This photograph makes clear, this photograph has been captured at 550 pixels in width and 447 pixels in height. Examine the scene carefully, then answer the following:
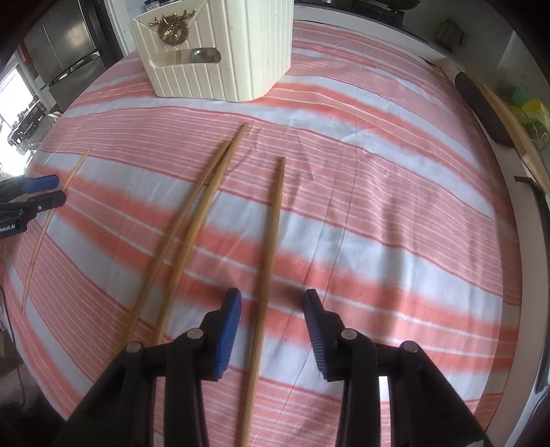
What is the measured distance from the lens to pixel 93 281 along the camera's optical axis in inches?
4.85

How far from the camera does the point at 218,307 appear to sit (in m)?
0.121

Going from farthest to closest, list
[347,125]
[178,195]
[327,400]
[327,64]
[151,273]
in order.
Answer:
[327,64], [347,125], [178,195], [151,273], [327,400]

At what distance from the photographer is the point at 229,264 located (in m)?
0.131

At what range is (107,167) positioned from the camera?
161 mm

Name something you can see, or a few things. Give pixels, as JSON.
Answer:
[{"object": "fridge", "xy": [69, 45]}, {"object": "cutting board", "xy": [509, 113]}]

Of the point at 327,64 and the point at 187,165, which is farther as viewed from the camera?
the point at 327,64

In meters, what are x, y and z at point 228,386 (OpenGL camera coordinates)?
(-0.027, -0.092, -0.105)

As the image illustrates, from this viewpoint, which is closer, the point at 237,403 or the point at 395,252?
the point at 237,403

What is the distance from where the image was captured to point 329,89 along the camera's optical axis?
188mm

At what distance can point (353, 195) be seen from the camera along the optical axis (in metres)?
0.146

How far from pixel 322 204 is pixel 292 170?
0.116 ft

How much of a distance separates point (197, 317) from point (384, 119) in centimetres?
25.0

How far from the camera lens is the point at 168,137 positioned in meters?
0.169

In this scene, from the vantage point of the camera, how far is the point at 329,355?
0.226ft

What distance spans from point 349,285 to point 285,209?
65 millimetres

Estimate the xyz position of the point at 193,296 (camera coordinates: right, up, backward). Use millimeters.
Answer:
(-49, -37, -123)

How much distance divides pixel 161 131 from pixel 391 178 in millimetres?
219
